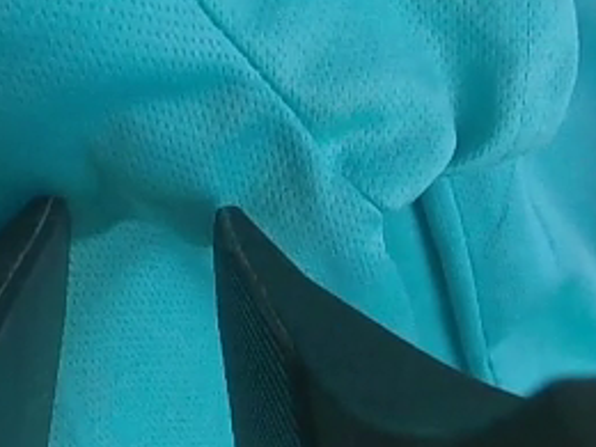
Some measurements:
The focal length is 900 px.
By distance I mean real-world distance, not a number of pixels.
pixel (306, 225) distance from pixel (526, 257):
8.9 cm
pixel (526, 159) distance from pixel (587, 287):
6.2 cm
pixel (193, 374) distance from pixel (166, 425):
1.2 cm
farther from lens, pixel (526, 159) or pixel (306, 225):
pixel (526, 159)
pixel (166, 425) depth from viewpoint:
18.3 cm
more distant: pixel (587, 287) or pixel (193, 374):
pixel (587, 287)
